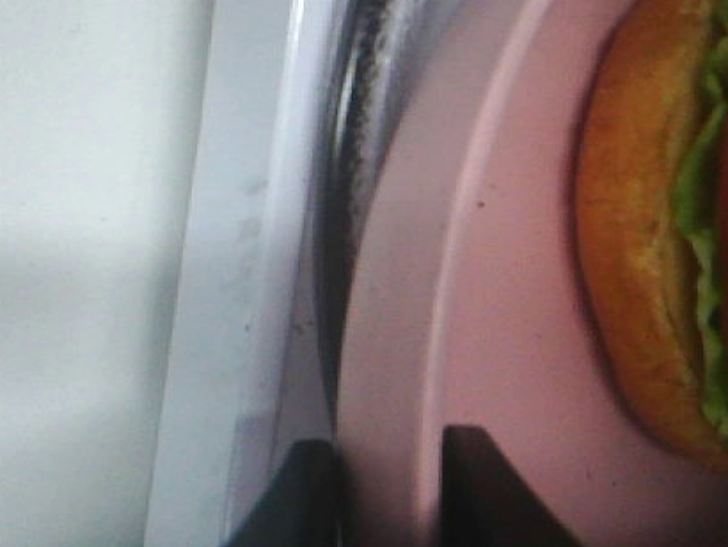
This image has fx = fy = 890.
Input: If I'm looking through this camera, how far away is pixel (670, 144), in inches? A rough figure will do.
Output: 6 inches
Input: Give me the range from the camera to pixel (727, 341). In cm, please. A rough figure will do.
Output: 15 centimeters
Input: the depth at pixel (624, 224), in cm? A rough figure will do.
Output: 15 centimeters
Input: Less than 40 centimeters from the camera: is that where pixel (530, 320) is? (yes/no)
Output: Yes
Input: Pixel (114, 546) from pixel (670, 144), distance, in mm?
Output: 136 millimeters
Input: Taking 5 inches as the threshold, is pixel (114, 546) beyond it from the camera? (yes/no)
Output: Yes
